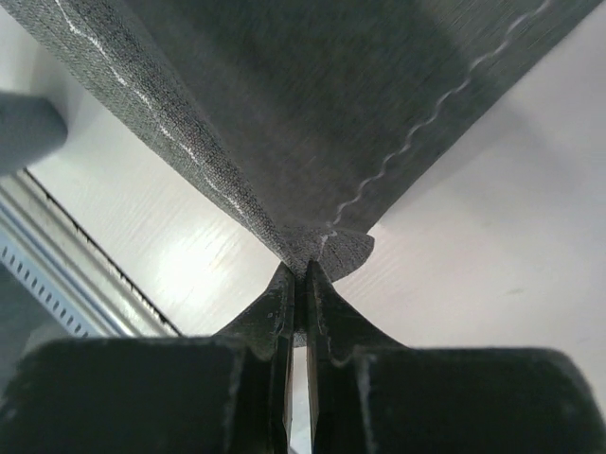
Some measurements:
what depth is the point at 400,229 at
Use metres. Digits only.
0.232

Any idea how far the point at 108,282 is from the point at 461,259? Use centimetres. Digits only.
30.9

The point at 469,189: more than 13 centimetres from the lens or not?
Yes.

